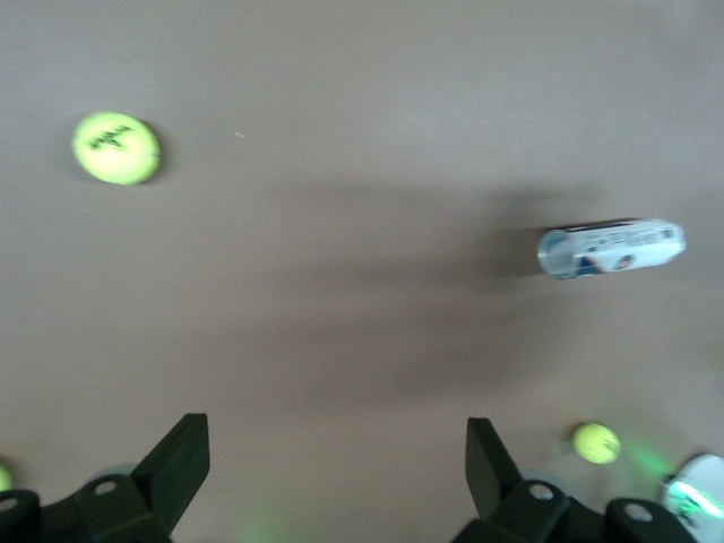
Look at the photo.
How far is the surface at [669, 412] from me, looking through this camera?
35.1 in

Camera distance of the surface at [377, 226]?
22.8 in

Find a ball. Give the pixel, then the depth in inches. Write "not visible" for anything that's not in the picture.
[117, 146], 16.1 in

